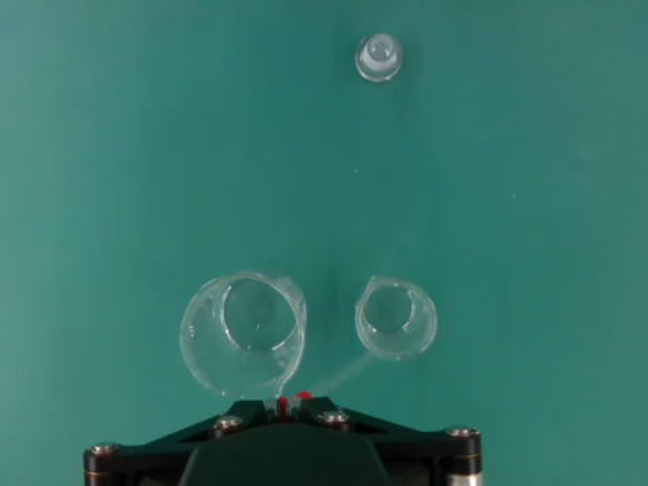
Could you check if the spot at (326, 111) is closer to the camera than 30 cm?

no

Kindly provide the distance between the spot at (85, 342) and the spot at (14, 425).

10.2 cm

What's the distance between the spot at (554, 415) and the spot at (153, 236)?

37.2 cm

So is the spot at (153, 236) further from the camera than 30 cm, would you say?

yes

